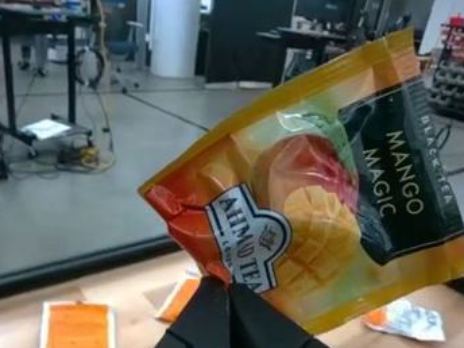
[request] Is the yellow-orange mango sachet small enough across to fit a 98 mm opening? Return a boolean.
[reply] True
[request] Estimate the distance between the camera and the yellow-orange mango sachet.
[reply] Roughly 119 mm.
